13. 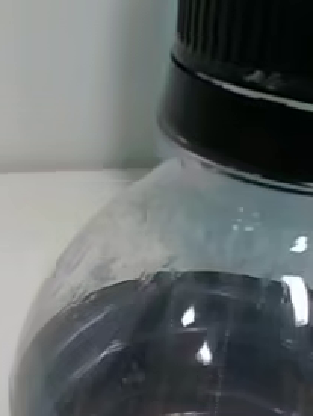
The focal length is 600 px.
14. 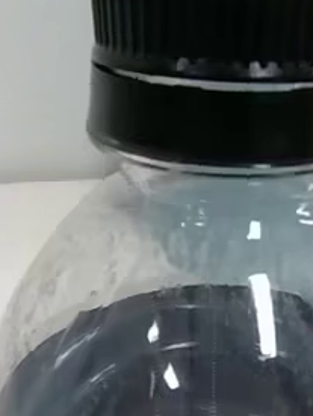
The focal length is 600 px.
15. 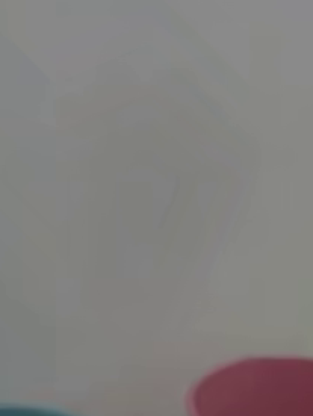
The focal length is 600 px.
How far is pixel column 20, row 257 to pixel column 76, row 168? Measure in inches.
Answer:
Close to 2.7 inches.
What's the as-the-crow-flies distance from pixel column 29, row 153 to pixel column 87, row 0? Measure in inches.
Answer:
The distance is about 4.0 inches.
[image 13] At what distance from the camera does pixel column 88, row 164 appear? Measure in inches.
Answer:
Roughly 18.1 inches.
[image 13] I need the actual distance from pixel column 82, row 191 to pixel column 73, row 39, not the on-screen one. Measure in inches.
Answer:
Around 3.9 inches, point to point.
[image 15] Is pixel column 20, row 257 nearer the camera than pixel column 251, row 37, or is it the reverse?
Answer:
Closer: pixel column 20, row 257
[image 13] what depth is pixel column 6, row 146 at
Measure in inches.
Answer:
Roughly 17.4 inches from the viewpoint.
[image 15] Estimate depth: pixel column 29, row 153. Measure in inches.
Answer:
The depth is 14.9 inches.
